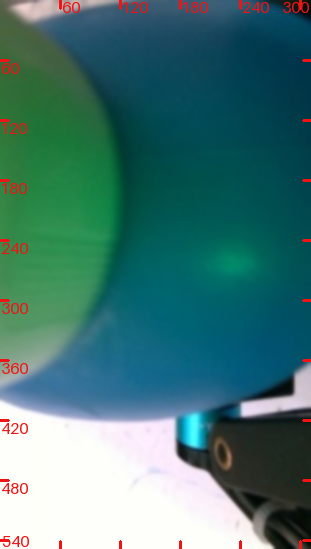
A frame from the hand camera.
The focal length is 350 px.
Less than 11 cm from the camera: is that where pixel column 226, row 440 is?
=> Yes
